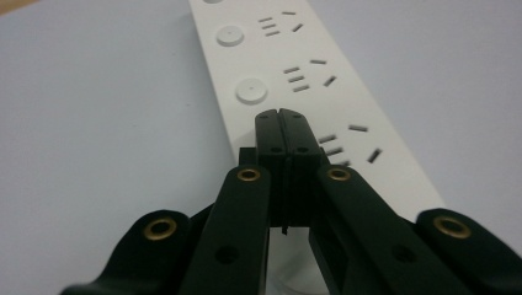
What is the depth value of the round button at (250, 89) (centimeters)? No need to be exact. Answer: 13
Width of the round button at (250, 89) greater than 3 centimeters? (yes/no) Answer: no
